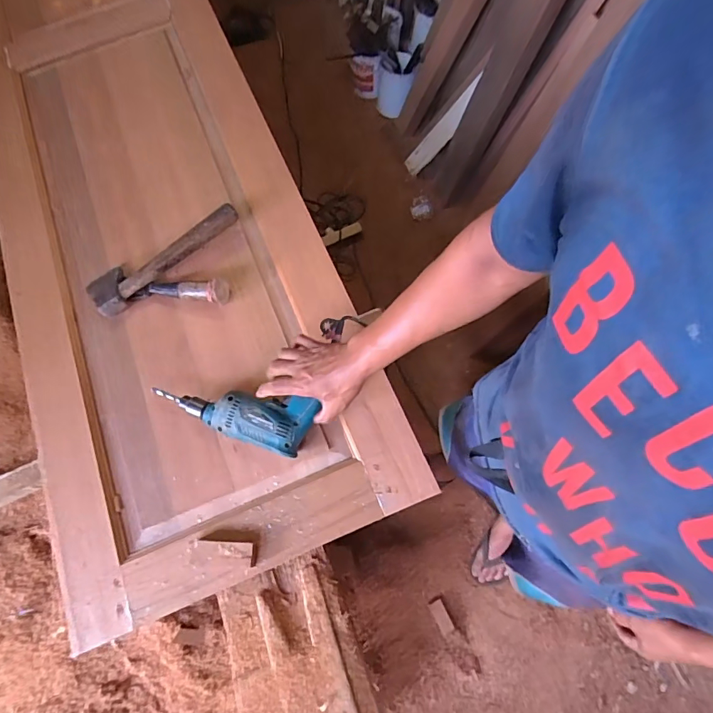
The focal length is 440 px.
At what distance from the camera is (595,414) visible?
29.1cm

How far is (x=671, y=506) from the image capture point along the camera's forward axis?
0.28 metres

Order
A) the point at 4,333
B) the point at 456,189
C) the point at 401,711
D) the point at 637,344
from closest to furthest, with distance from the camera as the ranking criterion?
the point at 637,344 < the point at 4,333 < the point at 401,711 < the point at 456,189

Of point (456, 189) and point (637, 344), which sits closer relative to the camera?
point (637, 344)

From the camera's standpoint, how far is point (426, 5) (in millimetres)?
2055

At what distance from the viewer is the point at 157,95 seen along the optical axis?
1.02 m

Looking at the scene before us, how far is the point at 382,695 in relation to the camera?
117.0cm

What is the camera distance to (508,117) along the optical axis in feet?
5.02

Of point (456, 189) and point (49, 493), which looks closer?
point (49, 493)

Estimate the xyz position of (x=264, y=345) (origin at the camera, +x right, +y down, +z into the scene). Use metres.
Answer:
(-0.163, -0.019, 0.789)

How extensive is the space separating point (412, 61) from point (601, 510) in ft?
6.84

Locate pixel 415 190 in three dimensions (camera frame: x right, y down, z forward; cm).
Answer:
(24.9, -70.1, 188.8)

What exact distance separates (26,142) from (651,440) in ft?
4.27

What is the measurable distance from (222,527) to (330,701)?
303 mm

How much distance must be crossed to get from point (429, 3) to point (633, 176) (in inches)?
93.51

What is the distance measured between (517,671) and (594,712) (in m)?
0.22

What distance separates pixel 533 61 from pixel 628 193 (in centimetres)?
150.0

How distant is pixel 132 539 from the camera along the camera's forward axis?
0.70 metres

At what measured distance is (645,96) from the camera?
220mm

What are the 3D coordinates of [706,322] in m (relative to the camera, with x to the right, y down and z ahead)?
(0.166, -0.016, 0.211)

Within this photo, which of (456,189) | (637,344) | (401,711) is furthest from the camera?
(456,189)

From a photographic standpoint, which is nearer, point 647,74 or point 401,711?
point 647,74

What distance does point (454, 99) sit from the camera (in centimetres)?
183.2
